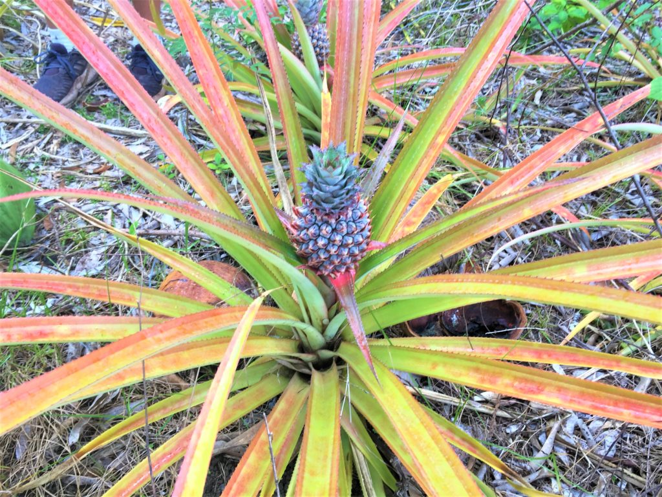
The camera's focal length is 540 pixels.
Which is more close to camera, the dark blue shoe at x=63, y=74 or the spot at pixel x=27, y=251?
the spot at pixel x=27, y=251
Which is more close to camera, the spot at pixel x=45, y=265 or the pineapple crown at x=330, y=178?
the pineapple crown at x=330, y=178
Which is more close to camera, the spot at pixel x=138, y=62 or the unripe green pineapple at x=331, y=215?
the unripe green pineapple at x=331, y=215
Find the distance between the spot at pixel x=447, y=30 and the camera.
130.3 centimeters
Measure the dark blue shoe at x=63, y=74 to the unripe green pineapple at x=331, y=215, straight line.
95.6 centimeters
